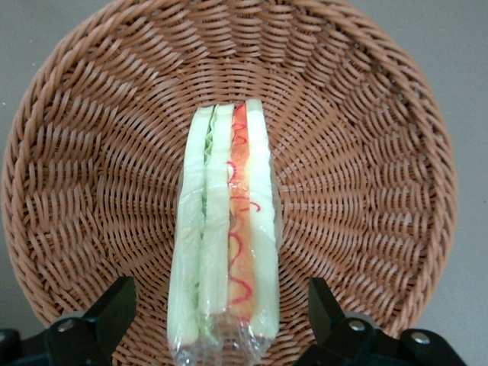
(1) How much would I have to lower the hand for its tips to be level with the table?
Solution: Around 0.087 metres.
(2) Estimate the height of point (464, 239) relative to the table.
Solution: Around 0.000 metres.
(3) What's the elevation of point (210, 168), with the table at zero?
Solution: Around 0.078 metres.
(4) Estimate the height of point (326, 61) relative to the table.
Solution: Around 0.035 metres.
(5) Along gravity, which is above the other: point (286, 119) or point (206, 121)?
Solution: Point (206, 121).
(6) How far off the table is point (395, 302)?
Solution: Around 0.054 metres.
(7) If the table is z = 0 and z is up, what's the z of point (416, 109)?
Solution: Around 0.061 metres.
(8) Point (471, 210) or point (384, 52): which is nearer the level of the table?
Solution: Point (471, 210).
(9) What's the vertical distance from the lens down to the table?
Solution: Around 0.244 metres.
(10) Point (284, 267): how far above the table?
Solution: Around 0.016 metres.
